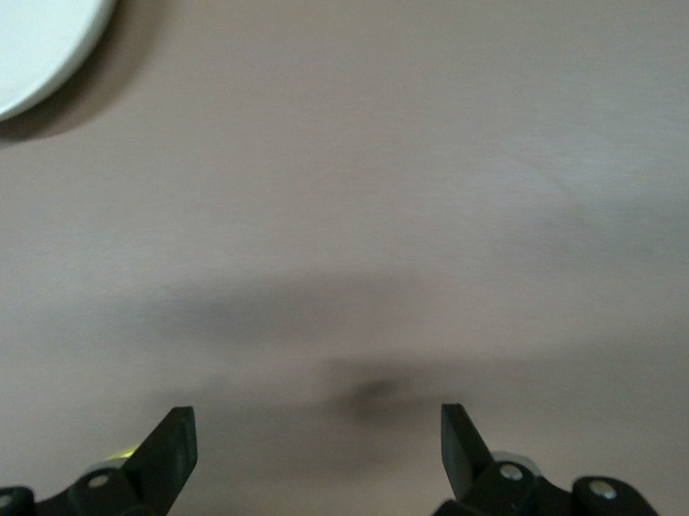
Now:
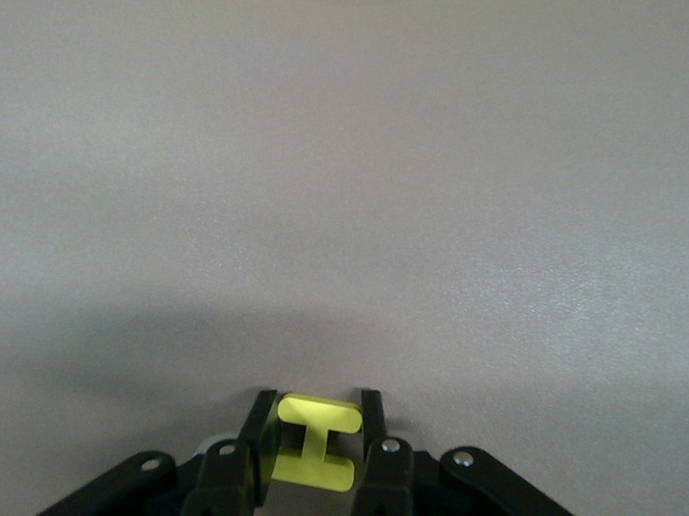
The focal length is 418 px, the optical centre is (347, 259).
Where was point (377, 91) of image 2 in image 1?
[89, 211]
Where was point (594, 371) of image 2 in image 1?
[305, 365]
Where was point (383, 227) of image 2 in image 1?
[132, 313]
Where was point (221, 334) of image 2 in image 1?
[60, 426]
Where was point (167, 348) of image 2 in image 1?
[30, 448]
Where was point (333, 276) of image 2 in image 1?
[114, 360]
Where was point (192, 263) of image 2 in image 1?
[21, 385]
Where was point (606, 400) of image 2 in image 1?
[319, 382]
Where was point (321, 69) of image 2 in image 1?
[44, 207]
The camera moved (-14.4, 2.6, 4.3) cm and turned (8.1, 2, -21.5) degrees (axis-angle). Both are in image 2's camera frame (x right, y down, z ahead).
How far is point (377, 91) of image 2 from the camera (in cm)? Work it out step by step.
Match in image 1: (89, 211)
Lens distortion: small
With the camera's turn undone = (89, 211) rotated by (-8.1, -2, 21.5) degrees = (100, 175)
Shift in x = 100 - 377 = -277 px
Pixels from centre = 100 - 347 = -247 px
Depth = (focal length * move right - pixels from centre * move ahead) / shift = (418 * (-14.4) - (-247) * 4.3) / (-277) = (-6019.2 - (-1062.1)) / (-277) = -4957.1 / (-277) = 17.9 cm
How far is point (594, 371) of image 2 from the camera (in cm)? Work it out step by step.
Match in image 1: (305, 365)
Lens distortion: small
With the camera's turn undone = (305, 365) rotated by (-8.1, -2, 21.5) degrees = (239, 403)
Shift in x = 239 - 594 = -355 px
Pixels from centre = 239 - 347 = -108 px
Depth = (focal length * move right - pixels from centre * move ahead) / shift = (418 * (-14.4) - (-108) * 4.3) / (-355) = (-6019.2 - (-464.4)) / (-355) = -5554.8 / (-355) = 15.6 cm
